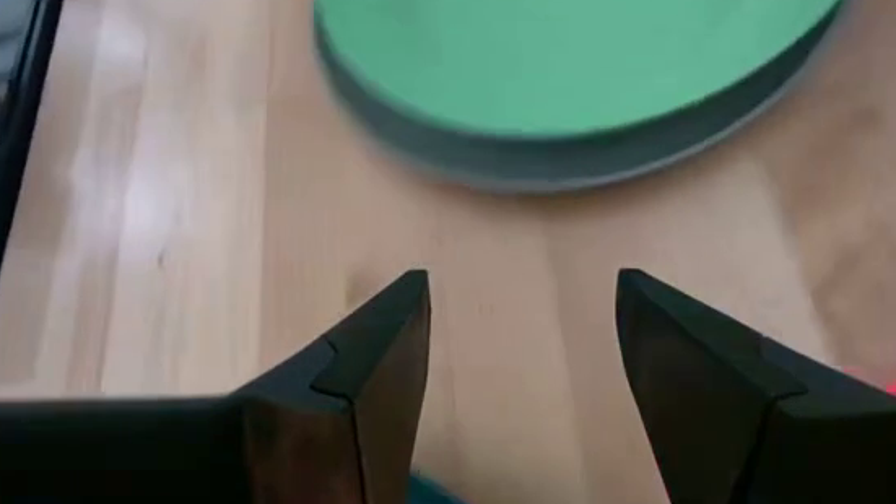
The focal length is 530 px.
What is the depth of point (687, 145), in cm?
21.1
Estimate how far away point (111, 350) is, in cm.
27.3
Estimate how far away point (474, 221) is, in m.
0.240
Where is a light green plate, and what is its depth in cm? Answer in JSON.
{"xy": [526, 30], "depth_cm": 25.3}
